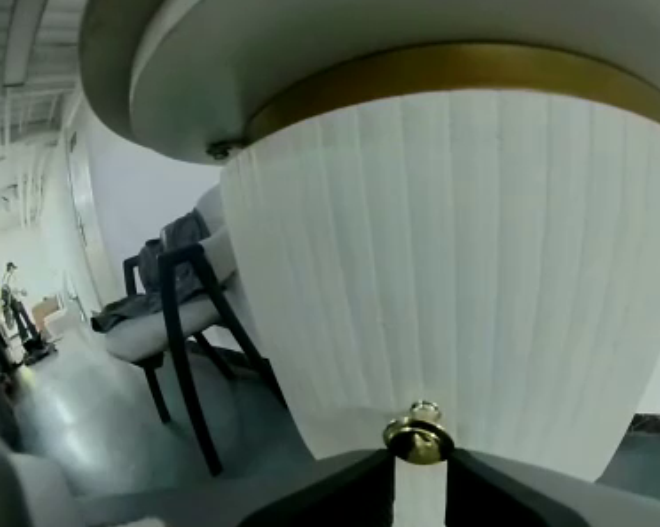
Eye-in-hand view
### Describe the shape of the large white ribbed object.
It is a rounded, ribbed form that tapers toward the bottom.

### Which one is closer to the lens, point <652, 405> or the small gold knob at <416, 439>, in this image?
The small gold knob at <416, 439>, by the look of it.

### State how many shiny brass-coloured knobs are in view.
One

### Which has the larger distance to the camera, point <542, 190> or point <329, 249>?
The more distant is point <329, 249>.

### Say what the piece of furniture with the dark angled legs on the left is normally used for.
Sitting on

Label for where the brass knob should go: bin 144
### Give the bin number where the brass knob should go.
Bin 144

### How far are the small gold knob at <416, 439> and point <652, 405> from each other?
89 cm or so.

